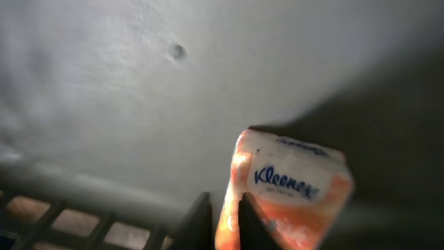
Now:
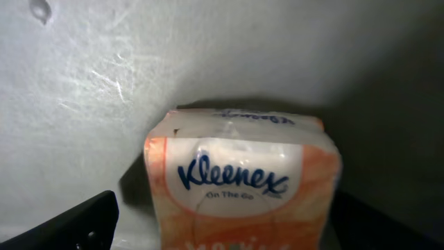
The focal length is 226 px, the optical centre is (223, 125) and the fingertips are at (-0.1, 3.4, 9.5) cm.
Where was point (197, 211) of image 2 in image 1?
[258, 196]
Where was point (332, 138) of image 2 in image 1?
[351, 170]
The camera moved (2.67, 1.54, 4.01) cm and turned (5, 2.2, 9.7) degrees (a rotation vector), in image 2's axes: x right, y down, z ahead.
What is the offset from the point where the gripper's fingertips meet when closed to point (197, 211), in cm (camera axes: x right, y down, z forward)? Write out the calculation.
In image 1: (258, 196)
Lens distortion: small
Corrected for the turn = (258, 196) rotated by (-5, -2.2, -9.7) degrees = (264, 211)
Shift in x = 264 - 197 = 67 px
Pixels from centre = 264 - 223 = 41 px
Depth = (focal length × move right - pixels from centre × move ahead) / shift = (226 × 2.67 - 41 × 4.01) / 67 = (603.42 - 164.41) / 67 = 439.01 / 67 = 6.6 cm
Right of the camera = (x - centre x) × depth / focal length = (197 - 223) × 6.6 / 226 = -0.8 cm
Down from the camera = (y - centre y) × depth / focal length = (211 - 125) × 6.6 / 226 = 2.5 cm
From the fingertips = (right, down, depth) - fingertips = (-0.8, 2.5, 6.6) - (-0.1, 3.4, 9.5) = (-0.7, -0.9, -2.9) cm
Between the fingers? no
